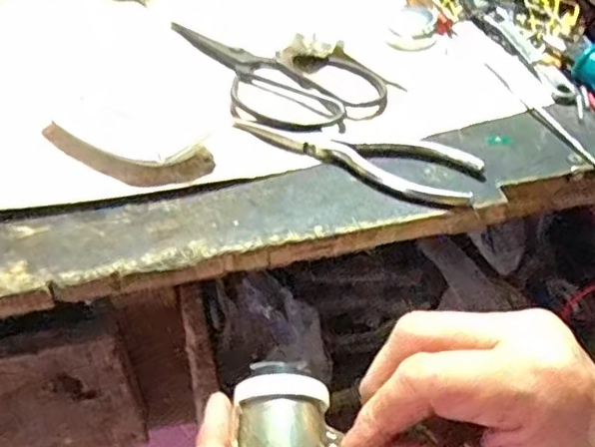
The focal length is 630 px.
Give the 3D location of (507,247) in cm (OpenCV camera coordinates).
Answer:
(16.3, 1.9, 48.6)

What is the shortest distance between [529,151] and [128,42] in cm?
31.1

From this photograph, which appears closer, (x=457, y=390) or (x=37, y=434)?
(x=457, y=390)

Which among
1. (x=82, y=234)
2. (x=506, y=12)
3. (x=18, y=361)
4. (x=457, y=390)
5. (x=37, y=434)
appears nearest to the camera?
(x=457, y=390)

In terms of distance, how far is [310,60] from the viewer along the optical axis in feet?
1.510

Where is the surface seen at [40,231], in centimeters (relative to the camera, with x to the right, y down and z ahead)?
(-13.7, 0.5, 33.6)

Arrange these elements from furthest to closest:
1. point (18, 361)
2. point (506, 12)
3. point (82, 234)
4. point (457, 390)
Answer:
point (506, 12)
point (18, 361)
point (82, 234)
point (457, 390)

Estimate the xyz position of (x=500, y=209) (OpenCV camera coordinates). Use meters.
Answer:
(0.114, -0.008, 0.354)

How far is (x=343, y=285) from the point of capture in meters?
0.457

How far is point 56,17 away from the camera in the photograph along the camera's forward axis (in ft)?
1.695

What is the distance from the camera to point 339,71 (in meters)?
0.452

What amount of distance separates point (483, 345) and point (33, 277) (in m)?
0.214

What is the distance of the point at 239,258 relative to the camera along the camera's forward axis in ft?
1.074

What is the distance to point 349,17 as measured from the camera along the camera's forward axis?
1.620 ft

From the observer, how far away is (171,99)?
1.372 ft

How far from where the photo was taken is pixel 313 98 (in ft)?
1.394

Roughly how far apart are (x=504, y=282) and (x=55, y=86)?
0.361 m

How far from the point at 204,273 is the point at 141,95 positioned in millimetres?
157

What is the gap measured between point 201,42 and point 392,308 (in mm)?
247

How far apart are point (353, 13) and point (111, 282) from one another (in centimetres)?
30.3

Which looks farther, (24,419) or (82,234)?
(24,419)

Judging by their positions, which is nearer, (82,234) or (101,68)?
(82,234)

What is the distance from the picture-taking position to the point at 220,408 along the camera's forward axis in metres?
0.260
